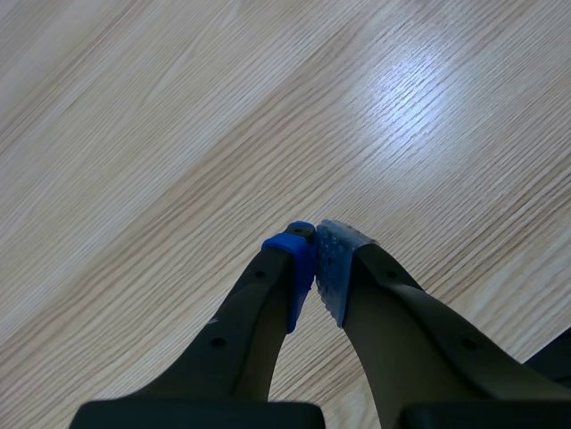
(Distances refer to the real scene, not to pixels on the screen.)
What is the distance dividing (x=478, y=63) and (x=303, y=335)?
17.3cm

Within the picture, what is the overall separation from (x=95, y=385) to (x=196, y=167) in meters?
0.153

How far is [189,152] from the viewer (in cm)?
24.0

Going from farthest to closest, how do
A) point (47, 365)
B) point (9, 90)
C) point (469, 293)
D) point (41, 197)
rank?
point (9, 90)
point (41, 197)
point (47, 365)
point (469, 293)

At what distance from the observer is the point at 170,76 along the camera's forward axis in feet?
0.864

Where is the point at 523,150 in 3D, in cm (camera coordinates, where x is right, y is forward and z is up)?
(11.5, 17.0, 3.5)

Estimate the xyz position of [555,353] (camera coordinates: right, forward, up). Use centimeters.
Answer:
(11.3, 14.7, -5.6)

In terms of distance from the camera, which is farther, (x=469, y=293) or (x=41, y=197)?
(x=41, y=197)

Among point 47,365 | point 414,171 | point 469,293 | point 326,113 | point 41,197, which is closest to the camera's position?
point 469,293

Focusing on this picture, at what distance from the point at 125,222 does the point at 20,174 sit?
13.2 centimetres

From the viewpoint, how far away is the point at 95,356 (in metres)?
0.225

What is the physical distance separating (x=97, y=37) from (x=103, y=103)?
0.237 feet

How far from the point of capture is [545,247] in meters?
0.158

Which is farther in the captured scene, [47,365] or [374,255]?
[47,365]

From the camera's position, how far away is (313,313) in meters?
0.186

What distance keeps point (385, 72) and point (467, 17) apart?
5.3cm

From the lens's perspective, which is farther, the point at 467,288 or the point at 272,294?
the point at 467,288

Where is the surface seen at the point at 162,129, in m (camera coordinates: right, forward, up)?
(-0.091, 0.253, 0.067)

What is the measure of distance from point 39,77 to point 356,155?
1.016ft

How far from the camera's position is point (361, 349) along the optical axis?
0.327 feet

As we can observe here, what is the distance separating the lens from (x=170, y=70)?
0.265 m

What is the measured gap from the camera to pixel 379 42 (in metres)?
0.211

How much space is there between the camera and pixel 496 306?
0.159m
